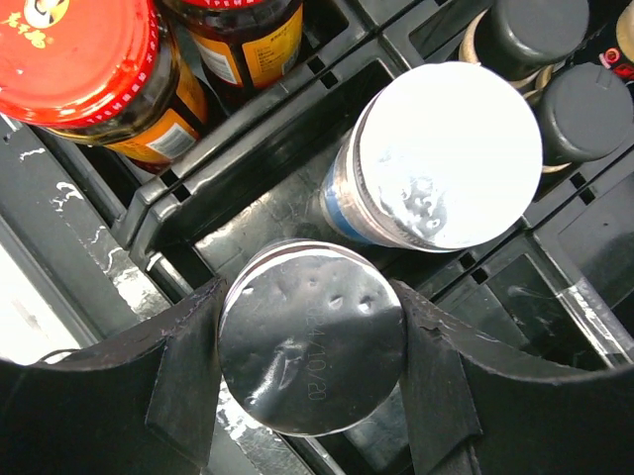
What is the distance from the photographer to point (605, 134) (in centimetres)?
15.8

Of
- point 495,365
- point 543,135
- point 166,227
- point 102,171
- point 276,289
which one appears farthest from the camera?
point 102,171

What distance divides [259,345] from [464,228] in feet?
0.227

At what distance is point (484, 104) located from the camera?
114 mm

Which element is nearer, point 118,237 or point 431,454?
point 431,454

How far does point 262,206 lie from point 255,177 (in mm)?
31

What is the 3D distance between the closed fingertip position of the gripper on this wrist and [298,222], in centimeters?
11.7

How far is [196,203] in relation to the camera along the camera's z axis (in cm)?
19.4

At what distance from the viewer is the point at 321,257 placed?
0.111m

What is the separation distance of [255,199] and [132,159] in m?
0.077

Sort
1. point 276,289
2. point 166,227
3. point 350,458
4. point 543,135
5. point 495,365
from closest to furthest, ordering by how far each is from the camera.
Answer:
1. point 495,365
2. point 276,289
3. point 543,135
4. point 166,227
5. point 350,458

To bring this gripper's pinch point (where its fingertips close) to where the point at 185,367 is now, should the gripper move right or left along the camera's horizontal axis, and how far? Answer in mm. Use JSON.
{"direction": "left", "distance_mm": 21}

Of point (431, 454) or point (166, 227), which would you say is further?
point (166, 227)

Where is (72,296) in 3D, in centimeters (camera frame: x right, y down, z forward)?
(-16.9, 3.8, 26.3)

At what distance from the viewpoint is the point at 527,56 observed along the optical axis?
0.519 ft

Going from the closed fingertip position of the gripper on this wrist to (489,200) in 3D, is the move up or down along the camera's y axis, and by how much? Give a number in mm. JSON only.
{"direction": "up", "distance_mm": 32}

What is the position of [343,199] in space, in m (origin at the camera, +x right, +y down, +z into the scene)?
(0.010, -0.016, 0.149)

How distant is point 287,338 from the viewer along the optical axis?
0.361 feet

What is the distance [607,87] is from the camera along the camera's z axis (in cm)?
15.8

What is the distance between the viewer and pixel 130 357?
6.4 centimetres

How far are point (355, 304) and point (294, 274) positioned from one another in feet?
0.064

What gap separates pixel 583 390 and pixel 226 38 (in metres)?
0.166

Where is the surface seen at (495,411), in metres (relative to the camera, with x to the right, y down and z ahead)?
(0.023, 0.022, 0.049)

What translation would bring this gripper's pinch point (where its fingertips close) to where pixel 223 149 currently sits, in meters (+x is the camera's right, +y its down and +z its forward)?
(-0.043, -0.063, 0.035)

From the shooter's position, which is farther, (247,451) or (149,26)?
(247,451)

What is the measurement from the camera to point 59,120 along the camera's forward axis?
12.4 centimetres

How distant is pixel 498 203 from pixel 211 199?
0.145 meters
